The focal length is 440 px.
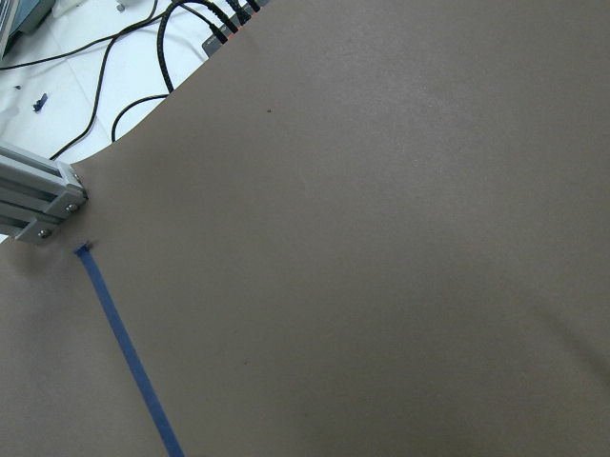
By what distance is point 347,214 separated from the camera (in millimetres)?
285

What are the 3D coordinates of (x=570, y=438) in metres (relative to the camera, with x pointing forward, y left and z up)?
(0.217, -0.131, -0.105)

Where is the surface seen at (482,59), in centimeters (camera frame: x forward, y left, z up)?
(27.8, -11.1, 10.6)

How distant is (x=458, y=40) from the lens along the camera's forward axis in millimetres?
286

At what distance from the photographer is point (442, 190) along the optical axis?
0.27 m

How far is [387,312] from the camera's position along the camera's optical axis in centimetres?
26.2

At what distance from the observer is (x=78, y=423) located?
12.53 inches

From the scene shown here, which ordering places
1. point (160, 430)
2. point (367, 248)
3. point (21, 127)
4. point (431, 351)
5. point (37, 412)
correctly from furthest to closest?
1. point (21, 127)
2. point (37, 412)
3. point (160, 430)
4. point (367, 248)
5. point (431, 351)

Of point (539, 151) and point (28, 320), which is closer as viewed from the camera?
point (539, 151)

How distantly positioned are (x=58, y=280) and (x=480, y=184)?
1.069ft

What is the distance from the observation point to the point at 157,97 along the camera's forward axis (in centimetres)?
50.2

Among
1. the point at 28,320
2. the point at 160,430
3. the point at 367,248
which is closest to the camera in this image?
the point at 367,248

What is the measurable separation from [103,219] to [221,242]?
0.11 m

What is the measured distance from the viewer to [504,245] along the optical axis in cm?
24.8

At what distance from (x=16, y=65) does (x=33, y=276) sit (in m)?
0.41

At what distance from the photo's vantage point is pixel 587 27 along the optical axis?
10.24 inches

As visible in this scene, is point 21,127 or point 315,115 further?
point 21,127

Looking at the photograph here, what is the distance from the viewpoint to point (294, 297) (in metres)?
0.28

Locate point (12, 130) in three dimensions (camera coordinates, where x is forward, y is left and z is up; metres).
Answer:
(0.587, 0.392, 0.129)

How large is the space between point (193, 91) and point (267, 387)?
0.23 m

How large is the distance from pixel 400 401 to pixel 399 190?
124 mm

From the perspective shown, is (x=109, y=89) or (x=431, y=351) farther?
(x=109, y=89)

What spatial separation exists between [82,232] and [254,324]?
17.3 centimetres
